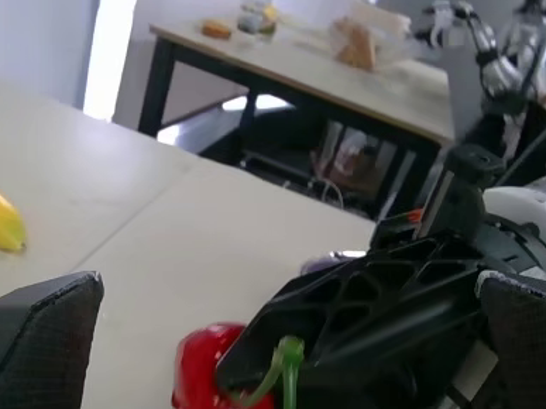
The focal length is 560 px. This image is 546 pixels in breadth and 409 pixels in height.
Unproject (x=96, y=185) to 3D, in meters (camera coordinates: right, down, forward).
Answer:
(-0.184, -0.019, 0.576)

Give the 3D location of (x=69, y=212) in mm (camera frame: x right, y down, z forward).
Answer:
(-190, 7, 512)

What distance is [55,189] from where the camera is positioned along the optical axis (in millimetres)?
540

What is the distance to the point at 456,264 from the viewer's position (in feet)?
0.46

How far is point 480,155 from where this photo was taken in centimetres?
15.8

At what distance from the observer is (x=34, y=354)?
2.68 inches

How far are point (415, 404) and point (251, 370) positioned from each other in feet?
0.20

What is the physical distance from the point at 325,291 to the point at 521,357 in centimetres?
4.9

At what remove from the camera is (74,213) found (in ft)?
1.68

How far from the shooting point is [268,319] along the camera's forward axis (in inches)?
4.68

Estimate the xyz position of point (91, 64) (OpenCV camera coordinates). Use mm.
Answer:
(-400, -308, 1228)

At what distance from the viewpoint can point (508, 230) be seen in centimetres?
16.9

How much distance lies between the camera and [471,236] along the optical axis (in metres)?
0.16

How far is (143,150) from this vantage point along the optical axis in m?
0.70

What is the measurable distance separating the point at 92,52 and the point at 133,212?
0.80 metres

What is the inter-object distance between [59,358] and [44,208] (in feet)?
1.52

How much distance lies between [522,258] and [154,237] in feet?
1.33
